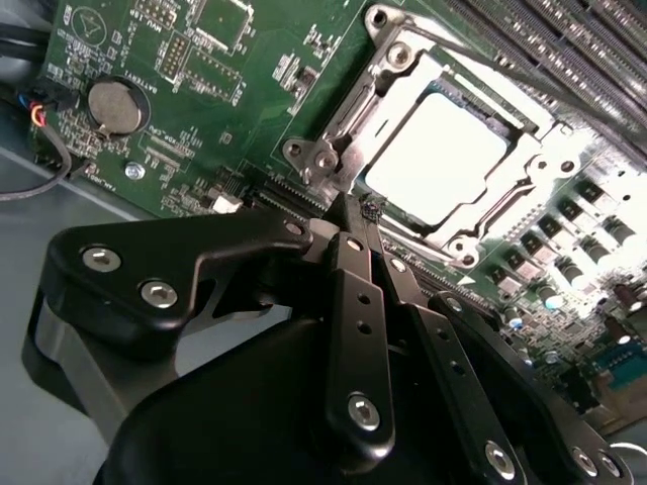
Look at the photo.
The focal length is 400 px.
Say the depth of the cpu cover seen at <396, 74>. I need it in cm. 14.0
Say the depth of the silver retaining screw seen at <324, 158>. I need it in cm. 15.6
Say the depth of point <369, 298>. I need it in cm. 9.4
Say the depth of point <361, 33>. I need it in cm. 13.8
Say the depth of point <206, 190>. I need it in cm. 17.4
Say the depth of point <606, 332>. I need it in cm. 20.6
